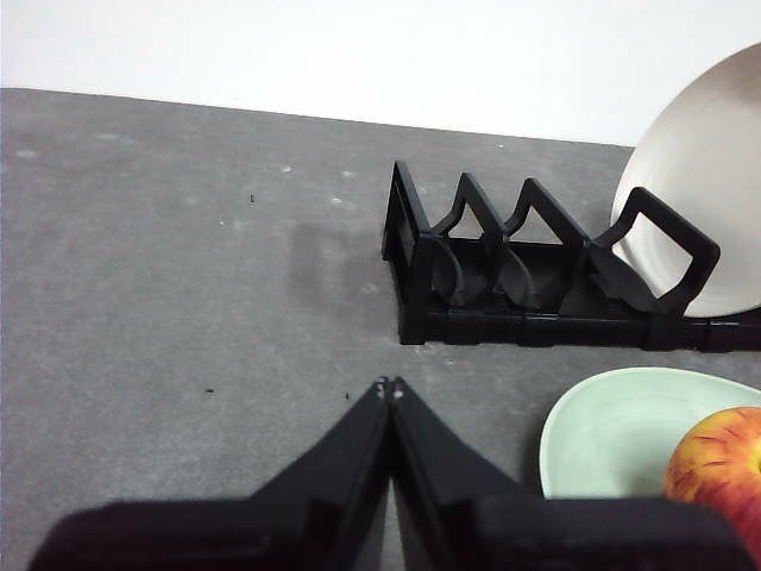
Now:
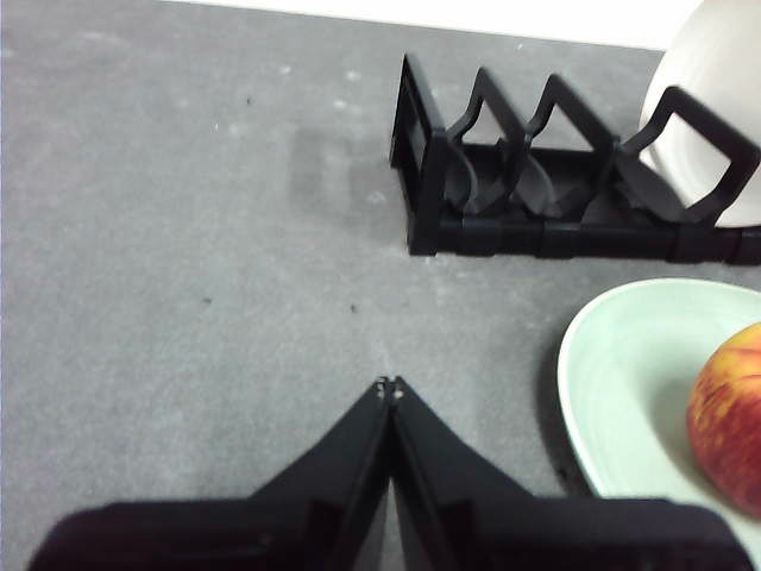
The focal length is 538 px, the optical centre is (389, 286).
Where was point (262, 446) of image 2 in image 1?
hidden
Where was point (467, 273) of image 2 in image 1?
[455, 361]
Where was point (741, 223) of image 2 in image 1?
[708, 313]
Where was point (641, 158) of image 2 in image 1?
[614, 252]
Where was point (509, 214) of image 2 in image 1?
[492, 305]
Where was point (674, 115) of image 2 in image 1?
[641, 214]
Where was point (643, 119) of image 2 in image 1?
[614, 215]
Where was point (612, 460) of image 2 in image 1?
hidden
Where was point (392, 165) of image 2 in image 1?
[384, 258]
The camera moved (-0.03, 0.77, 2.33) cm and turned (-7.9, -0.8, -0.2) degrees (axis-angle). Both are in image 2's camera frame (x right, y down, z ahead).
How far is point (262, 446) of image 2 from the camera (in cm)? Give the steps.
Match in image 1: hidden, so can't triangulate
Depth by eye ≈ 21.8 cm
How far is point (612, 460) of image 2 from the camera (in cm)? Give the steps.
Match in image 1: hidden, so can't triangulate
Depth by eye ≈ 22.8 cm
